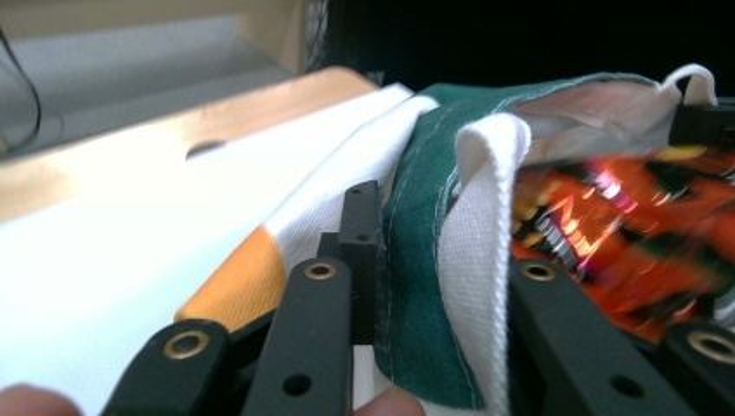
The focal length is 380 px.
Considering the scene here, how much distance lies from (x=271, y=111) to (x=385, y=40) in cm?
108.6

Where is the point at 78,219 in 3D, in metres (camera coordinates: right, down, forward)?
(-0.206, 0.009, 0.268)

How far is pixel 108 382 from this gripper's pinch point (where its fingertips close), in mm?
192

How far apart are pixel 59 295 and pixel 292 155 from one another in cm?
20.0

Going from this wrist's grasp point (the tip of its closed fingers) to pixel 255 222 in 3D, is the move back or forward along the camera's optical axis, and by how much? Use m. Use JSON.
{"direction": "forward", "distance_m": 0.176}

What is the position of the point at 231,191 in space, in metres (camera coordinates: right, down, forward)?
(-0.110, -0.013, 0.308)

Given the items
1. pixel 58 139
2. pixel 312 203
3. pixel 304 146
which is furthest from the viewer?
pixel 58 139

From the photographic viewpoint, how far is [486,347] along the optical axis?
2.76 inches

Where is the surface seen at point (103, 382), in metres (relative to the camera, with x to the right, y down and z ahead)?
(-0.140, 0.093, 0.198)

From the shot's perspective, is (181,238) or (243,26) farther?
(243,26)

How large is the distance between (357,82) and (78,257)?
1.223ft

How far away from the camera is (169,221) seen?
278mm

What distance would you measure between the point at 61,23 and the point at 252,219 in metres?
1.267

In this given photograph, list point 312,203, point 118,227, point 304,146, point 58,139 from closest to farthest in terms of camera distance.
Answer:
1. point 312,203
2. point 118,227
3. point 304,146
4. point 58,139

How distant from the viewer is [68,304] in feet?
0.735

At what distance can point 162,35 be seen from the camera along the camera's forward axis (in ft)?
6.391

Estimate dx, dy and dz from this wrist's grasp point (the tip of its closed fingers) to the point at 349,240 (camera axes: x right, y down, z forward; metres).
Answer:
(-0.014, 0.000, -0.032)

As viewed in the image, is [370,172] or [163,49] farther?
[163,49]

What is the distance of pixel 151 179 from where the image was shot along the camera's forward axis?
30.4 cm

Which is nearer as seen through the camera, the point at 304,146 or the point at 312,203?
the point at 312,203

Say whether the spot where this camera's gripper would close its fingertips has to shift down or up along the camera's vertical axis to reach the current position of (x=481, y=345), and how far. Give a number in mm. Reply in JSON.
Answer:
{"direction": "down", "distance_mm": 20}

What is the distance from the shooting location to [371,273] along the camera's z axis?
8.0cm

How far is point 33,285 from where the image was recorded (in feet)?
0.753

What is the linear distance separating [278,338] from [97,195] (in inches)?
11.88

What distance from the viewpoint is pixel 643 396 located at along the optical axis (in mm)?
46

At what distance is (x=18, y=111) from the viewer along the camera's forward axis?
1.250 metres

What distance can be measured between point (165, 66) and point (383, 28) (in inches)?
42.44
